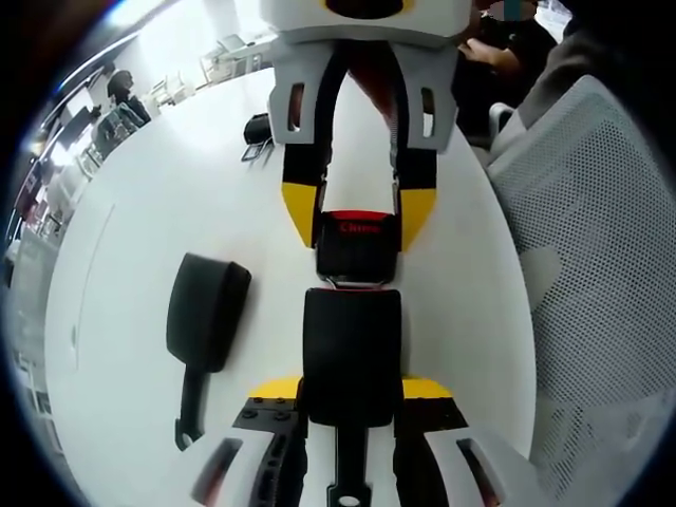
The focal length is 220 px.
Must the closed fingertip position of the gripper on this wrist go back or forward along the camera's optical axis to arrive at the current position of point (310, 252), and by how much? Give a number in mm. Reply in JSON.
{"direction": "forward", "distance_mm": 40}

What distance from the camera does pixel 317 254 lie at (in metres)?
0.14

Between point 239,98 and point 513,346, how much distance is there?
501 mm

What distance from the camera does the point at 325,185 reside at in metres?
0.13

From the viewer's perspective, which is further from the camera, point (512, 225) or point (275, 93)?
point (512, 225)

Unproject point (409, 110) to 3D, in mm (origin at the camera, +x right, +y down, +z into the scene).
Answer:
(30, -77, 86)

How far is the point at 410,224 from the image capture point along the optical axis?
12.6 centimetres

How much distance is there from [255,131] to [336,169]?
0.11 meters

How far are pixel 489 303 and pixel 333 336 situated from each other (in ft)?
0.38

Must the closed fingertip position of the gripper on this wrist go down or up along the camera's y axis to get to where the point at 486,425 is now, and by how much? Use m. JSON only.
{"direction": "down", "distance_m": 0.048}

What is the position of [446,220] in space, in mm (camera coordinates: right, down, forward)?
(77, -39, 163)

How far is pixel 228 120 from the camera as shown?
242mm

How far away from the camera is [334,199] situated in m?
0.17

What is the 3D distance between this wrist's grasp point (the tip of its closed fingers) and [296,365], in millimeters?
38

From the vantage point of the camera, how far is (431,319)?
13.5 centimetres

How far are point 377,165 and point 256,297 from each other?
0.15 metres

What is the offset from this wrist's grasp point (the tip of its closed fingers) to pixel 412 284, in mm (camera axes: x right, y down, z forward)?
(39, -48, 29)

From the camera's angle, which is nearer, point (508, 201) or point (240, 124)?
point (508, 201)

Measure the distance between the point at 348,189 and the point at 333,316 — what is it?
4.47 inches

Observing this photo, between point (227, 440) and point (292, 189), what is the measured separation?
0.404 ft

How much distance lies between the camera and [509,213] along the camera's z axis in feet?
0.58

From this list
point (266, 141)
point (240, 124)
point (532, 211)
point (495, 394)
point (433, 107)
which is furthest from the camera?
point (240, 124)

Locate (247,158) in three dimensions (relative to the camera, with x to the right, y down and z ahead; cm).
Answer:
(-10.5, -11.6, 19.7)

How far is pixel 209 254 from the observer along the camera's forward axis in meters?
0.16

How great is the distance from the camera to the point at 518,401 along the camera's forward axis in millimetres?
107

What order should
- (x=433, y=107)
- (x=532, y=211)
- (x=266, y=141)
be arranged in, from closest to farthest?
(x=433, y=107)
(x=532, y=211)
(x=266, y=141)

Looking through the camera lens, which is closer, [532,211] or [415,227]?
[415,227]
